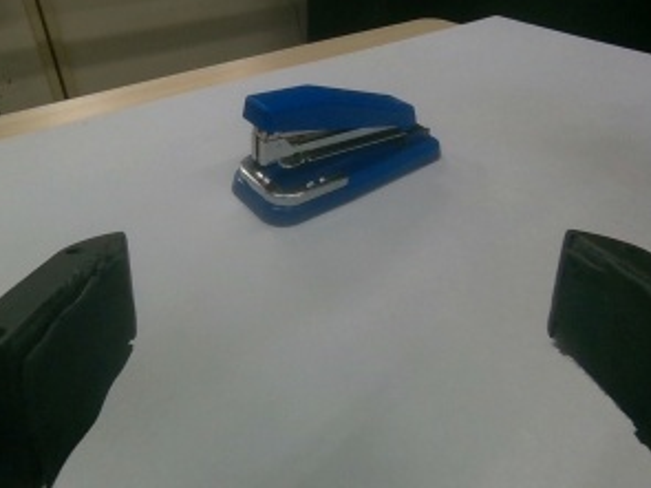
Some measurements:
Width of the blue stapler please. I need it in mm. roughly 68 millimeters
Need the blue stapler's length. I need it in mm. roughly 114 millimeters
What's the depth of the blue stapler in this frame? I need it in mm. roughly 281 millimeters
